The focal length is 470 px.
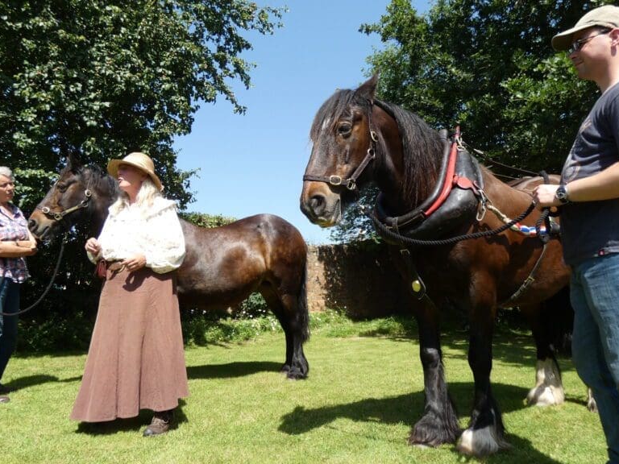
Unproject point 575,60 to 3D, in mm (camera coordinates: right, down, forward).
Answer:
(1087, -702, 1923)

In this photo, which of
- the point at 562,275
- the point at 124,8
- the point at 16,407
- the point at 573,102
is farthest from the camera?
the point at 124,8

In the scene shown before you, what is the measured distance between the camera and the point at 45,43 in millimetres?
7599

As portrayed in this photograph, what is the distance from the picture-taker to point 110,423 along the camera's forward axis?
369 cm

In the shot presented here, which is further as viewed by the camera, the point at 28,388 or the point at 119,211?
the point at 28,388

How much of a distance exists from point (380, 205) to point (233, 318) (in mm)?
9233

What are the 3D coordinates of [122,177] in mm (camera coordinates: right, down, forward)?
(-1438, -419, 3616)

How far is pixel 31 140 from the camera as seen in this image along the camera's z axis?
281 inches

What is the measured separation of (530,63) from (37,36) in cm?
842

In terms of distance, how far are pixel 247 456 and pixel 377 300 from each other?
40.4ft

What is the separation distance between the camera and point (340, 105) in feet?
9.13

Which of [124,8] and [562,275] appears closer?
[562,275]

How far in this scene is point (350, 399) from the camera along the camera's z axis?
14.7 ft

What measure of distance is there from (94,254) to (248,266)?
2.22 m

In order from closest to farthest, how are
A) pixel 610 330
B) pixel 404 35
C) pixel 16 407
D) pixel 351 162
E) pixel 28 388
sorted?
pixel 610 330, pixel 351 162, pixel 16 407, pixel 28 388, pixel 404 35

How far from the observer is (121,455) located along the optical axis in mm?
2974

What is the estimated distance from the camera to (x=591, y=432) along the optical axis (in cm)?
336

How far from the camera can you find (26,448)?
3106mm

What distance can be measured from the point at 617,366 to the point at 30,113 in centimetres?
780

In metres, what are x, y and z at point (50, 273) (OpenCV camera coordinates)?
(-5.30, 0.85, 9.60)

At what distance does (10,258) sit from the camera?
4.64 metres

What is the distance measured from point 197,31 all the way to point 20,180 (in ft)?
21.8
